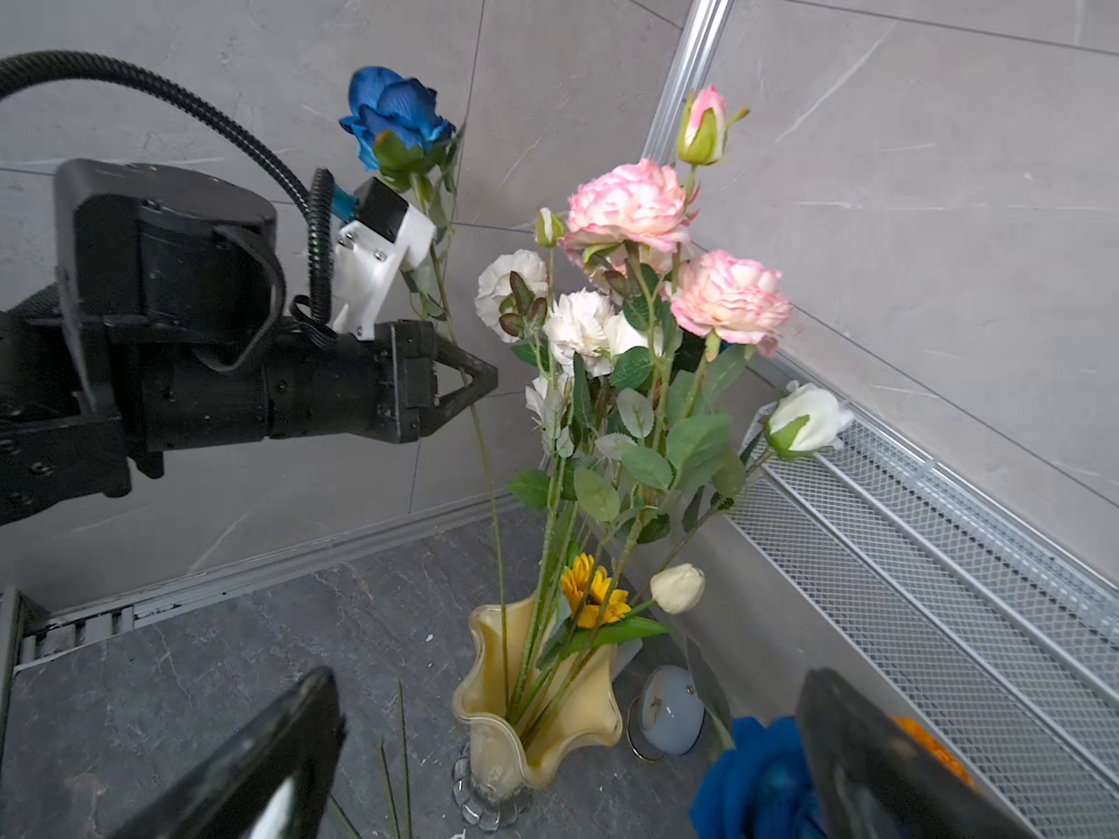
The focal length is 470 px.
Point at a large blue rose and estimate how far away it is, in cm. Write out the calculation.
Location: (391, 103)
Opposite edges: (350, 132), (434, 90)
Size in the image = √((434 - 350)² + (132 - 90)²) = 94 px
True size ≈ 5.6 cm
Distance from the camera = focal length · true size / size in the image = 470 · 5.6 / 94 = 28.0 cm
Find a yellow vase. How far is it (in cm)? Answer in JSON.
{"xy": [522, 764], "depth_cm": 33.8}
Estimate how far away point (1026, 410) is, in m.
0.406
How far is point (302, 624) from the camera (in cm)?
57.9
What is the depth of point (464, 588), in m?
0.683
